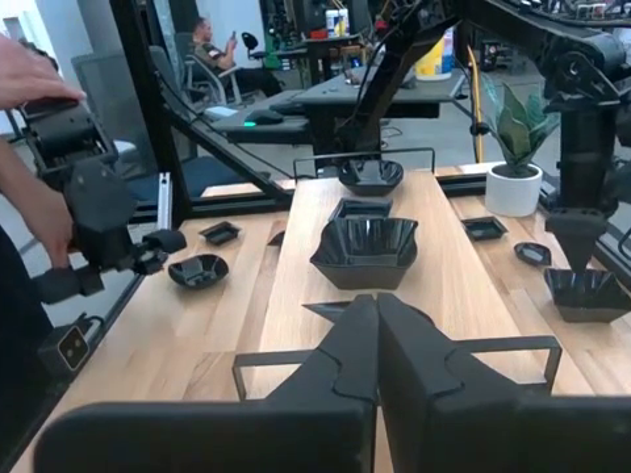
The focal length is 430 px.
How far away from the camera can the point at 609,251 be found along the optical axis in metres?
0.607

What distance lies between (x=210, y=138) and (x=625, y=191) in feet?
2.258

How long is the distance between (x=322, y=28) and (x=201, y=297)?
369.4 cm

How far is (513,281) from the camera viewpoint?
1.962 feet

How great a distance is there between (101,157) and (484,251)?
0.556 metres

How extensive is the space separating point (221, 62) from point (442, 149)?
2.787 metres

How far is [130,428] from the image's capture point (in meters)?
0.035

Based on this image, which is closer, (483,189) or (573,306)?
(573,306)

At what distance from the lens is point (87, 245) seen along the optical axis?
49.5cm

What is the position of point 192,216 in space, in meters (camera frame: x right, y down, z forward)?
(-0.259, -0.043, 0.918)

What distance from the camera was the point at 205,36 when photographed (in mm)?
4736

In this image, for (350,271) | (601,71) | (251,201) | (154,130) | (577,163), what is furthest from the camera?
(251,201)

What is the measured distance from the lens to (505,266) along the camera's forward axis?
636 millimetres

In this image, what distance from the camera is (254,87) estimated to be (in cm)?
469.9

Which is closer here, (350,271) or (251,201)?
(350,271)

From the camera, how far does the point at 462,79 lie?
1.231 meters

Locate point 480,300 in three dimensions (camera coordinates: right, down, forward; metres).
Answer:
(0.136, 0.053, 0.345)
